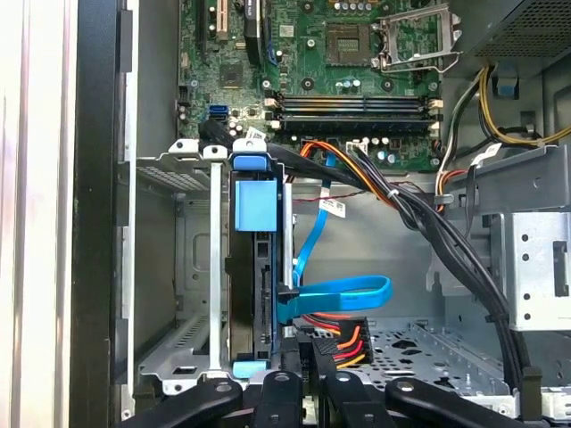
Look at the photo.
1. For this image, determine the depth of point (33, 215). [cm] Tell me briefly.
The distance from the camera to point (33, 215) is 33.6cm.
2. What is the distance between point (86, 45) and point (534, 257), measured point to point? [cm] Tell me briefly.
A string stretched from point (86, 45) to point (534, 257) would measure 24.7cm.
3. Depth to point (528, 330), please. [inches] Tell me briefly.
Measured from the camera, point (528, 330) is 7.0in away.
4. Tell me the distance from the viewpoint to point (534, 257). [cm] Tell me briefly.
In camera coordinates, point (534, 257) has a depth of 18.0cm.
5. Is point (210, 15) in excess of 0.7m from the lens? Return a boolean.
false
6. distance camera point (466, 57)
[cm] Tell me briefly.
The z-distance from the camera to point (466, 57) is 30.7cm.
